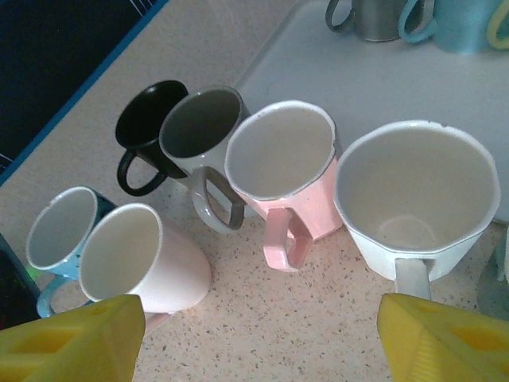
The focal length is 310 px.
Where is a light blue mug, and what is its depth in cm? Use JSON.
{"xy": [60, 230], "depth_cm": 31.2}
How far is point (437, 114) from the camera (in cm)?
30.3
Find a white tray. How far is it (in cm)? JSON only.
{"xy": [370, 85], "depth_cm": 35.3}
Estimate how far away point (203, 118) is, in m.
0.300
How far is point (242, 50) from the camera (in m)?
0.485
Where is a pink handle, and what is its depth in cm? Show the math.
Location: (281, 219)
Edge pixels: (285, 270), (290, 209)
Apparent size = √((290 − 285)² + (270 − 209)²) = 61 px
Actual size ≈ 4.0 cm
Depth = focal length × actual size / apparent size = 310 × 4.0 / 61 = 20.3 cm
